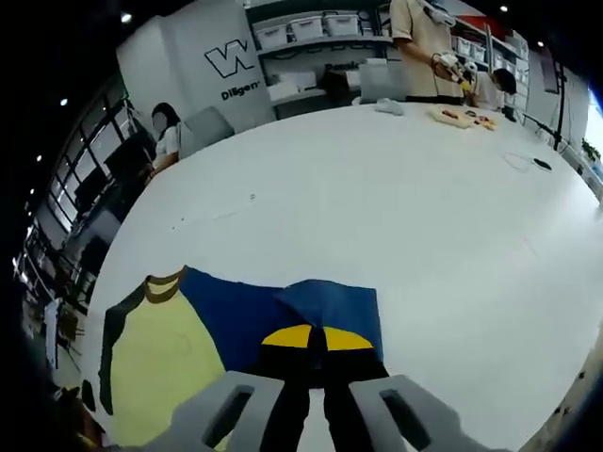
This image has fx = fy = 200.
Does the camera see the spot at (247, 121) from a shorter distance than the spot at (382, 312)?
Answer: No.
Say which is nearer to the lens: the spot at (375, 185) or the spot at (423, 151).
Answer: Comparing how far the spot at (375, 185) and the spot at (423, 151) are from the camera, the nearer is the spot at (375, 185).
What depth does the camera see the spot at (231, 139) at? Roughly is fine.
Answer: As far as I can tell, the spot at (231, 139) is 77 centimeters from the camera.
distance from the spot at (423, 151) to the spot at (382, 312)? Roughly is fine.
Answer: The distance separating the spot at (423, 151) and the spot at (382, 312) is roughly 42 centimeters.
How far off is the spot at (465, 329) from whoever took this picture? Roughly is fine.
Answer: From where the picture was taken, the spot at (465, 329) is about 16 centimeters away.
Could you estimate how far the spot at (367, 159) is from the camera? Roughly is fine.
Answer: The camera sees the spot at (367, 159) at a depth of 42 centimeters.
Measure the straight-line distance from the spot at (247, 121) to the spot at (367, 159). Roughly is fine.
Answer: As the crow flies, the spot at (247, 121) to the spot at (367, 159) is 228 centimeters.
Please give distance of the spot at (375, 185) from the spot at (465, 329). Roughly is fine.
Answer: The spot at (375, 185) and the spot at (465, 329) sit about 29 centimeters from each other.
